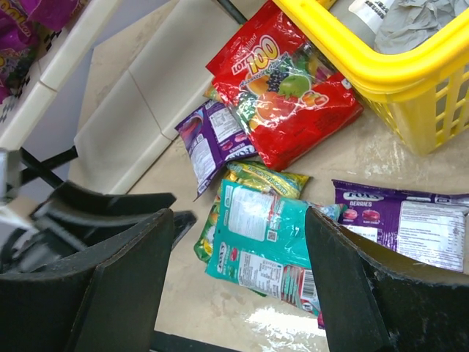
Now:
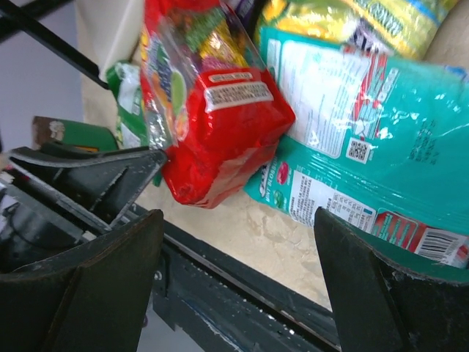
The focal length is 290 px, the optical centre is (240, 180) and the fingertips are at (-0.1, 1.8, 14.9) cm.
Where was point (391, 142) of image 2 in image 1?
[285, 230]
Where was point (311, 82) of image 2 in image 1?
[248, 205]
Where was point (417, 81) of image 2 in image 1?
[291, 205]
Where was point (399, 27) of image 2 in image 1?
[285, 191]
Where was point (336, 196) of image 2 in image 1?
[264, 261]
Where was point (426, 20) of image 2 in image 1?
[295, 189]
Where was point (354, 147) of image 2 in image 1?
[270, 234]
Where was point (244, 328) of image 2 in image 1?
out of view
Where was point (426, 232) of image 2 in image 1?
[305, 272]
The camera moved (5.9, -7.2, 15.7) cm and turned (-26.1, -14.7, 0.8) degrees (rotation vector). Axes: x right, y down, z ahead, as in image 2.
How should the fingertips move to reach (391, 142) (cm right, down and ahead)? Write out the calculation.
Match in image 1: (285, 230)
Lens distortion: small
Without the rotation = (285, 230) rotated by (26.1, 14.7, -0.8) degrees = (370, 92)
Shift in y = 92 - 142 = -50 px
Pixels from centre = 92 - 180 = -88 px
Depth = (focal length * move down - pixels from centre * move ahead) / shift = (290 * (-7.2) - (-88) * 15.7) / (-50) = (-2088 - (-1381.6)) / (-50) = -706.4 / (-50) = 14.1 cm
Right of the camera = (x - centre x) * depth / focal length = (391 - 240) * 14.1 / 290 = 7.3 cm
Down from the camera = (y - centre y) * depth / focal length = (142 - 180) * 14.1 / 290 = -1.8 cm
Offset = (right, down, depth) - fingertips = (7.3, -1.8, 14.1) - (-0.1, 1.8, 14.9) = (7.4, -3.6, -0.8) cm
Between the fingers? no
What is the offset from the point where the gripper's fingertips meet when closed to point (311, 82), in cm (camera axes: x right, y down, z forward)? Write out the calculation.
Match in image 1: (248, 205)
Lens distortion: small
Without the rotation = (248, 205) rotated by (26.1, 14.7, -0.8) degrees = (329, 64)
Shift in x = 329 - 311 = 18 px
Pixels from centre = 329 - 240 = 89 px
Depth = (focal length * move right - pixels from centre * move ahead) / shift = (290 * 5.9 - 89 * 15.7) / 18 = (1711 - 1397.3) / 18 = 313.7 / 18 = 17.4 cm
Right of the camera = (x - centre x) * depth / focal length = (311 - 240) * 17.4 / 290 = 4.3 cm
Down from the camera = (y - centre y) * depth / focal length = (82 - 180) * 17.4 / 290 = -5.9 cm
Offset = (right, down, depth) - fingertips = (4.3, -5.9, 17.4) - (-0.1, 1.8, 14.9) = (4.4, -7.7, 2.5) cm
Between the fingers? no
